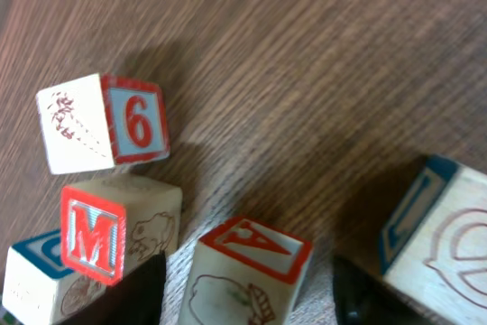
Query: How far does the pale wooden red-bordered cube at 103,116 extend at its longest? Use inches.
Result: 1.8 inches
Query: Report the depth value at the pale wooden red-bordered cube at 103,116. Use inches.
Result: 3.8 inches
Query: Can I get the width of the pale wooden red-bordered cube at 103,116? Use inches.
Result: 1.3 inches
